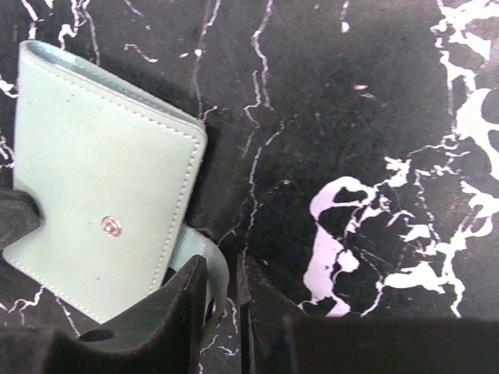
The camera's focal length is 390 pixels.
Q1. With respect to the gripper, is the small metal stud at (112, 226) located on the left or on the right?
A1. left

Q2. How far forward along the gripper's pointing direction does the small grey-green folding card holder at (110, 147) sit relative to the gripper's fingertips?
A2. approximately 2.7 cm

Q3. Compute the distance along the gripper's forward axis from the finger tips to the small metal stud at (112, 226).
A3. approximately 1.4 cm

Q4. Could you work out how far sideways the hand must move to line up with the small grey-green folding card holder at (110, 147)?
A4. 3.8 cm to the left

